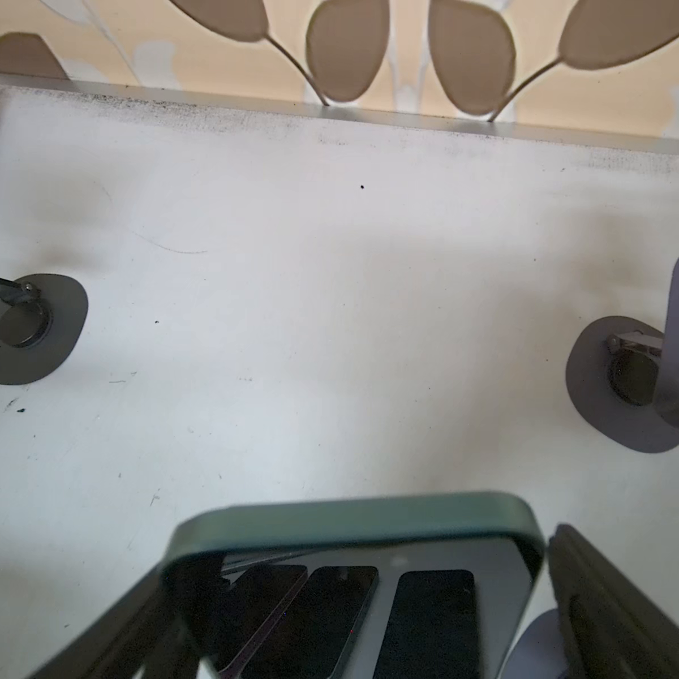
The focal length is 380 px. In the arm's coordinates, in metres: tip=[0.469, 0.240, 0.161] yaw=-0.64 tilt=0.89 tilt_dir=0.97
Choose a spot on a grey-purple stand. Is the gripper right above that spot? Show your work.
Grey-purple stand: at (637, 373)
Spot straight below the gripper: (382, 550)
Gap right in the image ~ 0.161 m
Gap up in the image ~ 0.090 m
Image right, in the arm's axes = (cos(yaw), sin(yaw)) = (cos(-0.64), sin(-0.64)) = (0.802, -0.597)
Image up, in the arm's axes = (-sin(yaw), cos(yaw)) = (0.597, 0.802)
Move = gap right * image right + gap up * image up = 0.161 * (0.802, -0.597) + 0.090 * (0.597, 0.802) = (0.183, -0.024) m
Target = tip + move = (0.469, 0.240) + (0.183, -0.024) = (0.652, 0.216) m
Length of the move = sqrt(0.183**2 + (-0.024)**2) = 0.185 m
Lined up (within 0.02 m)? 0.185 >= 0.02, so no
